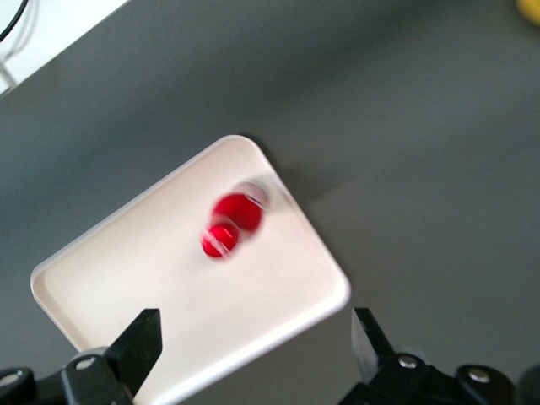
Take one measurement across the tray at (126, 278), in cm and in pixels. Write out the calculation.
Actual size ≈ 27.7 cm
Opposite edges: (132, 201), (242, 365)
Apparent size = √((242 - 132)² + (365 - 201)²) = 197 px
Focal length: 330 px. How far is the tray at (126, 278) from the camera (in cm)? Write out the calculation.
Distance from the camera = focal length · actual size / apparent size = 330 · 27.7 / 197 = 46.4 cm
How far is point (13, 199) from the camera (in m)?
0.430
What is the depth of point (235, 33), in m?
0.389
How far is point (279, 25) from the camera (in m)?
0.386
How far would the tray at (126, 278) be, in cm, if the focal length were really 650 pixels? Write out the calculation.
Distance from the camera = focal length · actual size / apparent size = 650 · 27.7 / 197 = 91.4 cm
